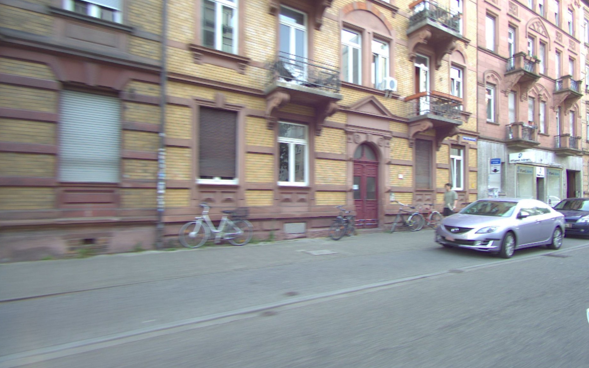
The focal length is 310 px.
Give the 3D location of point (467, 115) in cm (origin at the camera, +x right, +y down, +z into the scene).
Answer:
(849, -322, 1529)

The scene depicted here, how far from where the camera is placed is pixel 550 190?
2068 centimetres

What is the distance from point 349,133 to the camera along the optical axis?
1143 cm

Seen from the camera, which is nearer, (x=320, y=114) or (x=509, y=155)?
(x=320, y=114)

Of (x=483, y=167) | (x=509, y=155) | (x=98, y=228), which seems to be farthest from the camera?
(x=509, y=155)

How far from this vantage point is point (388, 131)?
12.4m

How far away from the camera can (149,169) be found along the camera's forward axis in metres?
8.03

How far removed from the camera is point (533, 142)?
1740cm

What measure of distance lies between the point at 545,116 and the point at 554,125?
207 centimetres

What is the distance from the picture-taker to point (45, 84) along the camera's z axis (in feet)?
22.8

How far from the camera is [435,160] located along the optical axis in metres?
14.0

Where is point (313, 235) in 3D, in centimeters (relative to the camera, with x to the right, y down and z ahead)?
(62, 163, 1022)

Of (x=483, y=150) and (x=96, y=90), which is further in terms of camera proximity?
(x=483, y=150)

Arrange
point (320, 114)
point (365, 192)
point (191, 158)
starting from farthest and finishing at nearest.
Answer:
1. point (365, 192)
2. point (320, 114)
3. point (191, 158)

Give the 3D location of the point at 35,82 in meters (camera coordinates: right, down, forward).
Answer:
(-5.60, -2.11, 6.86)

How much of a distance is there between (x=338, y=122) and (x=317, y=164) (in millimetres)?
1710

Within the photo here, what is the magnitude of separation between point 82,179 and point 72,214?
81 centimetres

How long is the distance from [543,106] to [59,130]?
24955mm

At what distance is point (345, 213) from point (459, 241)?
3807 mm

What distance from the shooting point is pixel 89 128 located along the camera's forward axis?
761cm

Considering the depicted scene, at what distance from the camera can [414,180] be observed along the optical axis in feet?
44.3

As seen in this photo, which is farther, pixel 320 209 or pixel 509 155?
pixel 509 155

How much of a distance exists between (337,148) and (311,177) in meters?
1.52
